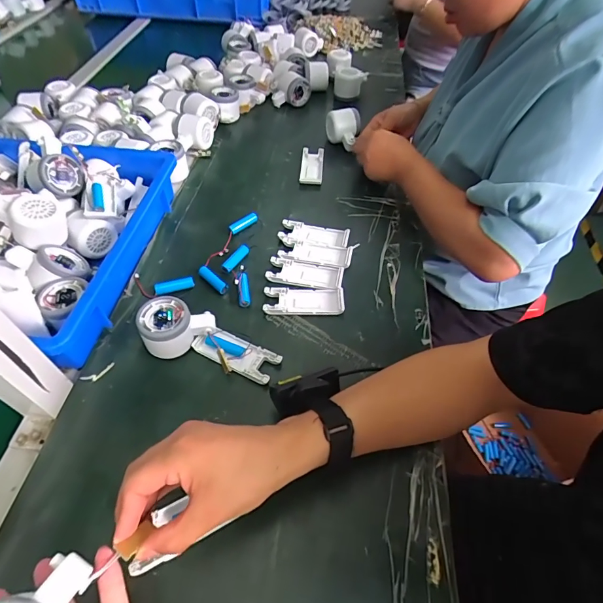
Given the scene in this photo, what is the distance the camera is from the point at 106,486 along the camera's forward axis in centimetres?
36.1

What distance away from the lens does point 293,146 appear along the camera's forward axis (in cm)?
76.0

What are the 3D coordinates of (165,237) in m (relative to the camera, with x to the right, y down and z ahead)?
(-0.208, -0.098, 0.592)

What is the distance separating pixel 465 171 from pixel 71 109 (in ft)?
2.425

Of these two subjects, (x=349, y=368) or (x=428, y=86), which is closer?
(x=349, y=368)

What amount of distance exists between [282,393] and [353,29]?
3.791 feet

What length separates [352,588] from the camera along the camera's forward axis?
1.095ft

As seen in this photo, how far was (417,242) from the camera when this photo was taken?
0.603 meters

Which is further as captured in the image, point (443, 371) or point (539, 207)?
point (539, 207)

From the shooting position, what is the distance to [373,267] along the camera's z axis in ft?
1.845

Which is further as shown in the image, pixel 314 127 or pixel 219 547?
pixel 314 127

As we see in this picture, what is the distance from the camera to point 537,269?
674 millimetres

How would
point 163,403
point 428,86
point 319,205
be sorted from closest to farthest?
point 163,403 → point 319,205 → point 428,86

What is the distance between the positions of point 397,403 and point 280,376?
157 mm

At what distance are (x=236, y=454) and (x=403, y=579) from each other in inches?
7.40

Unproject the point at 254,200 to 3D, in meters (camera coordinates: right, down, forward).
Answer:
(-0.079, -0.170, 0.652)

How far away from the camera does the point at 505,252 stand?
1.635ft

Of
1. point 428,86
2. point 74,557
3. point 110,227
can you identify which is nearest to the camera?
point 74,557

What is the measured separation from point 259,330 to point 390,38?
102.2 centimetres

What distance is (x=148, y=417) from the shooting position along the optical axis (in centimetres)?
41.8

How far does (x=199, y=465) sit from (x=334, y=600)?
0.173 metres

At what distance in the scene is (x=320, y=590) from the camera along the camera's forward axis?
1.096 ft

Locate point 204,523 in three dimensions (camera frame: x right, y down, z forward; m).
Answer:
(-0.071, 0.163, 0.284)
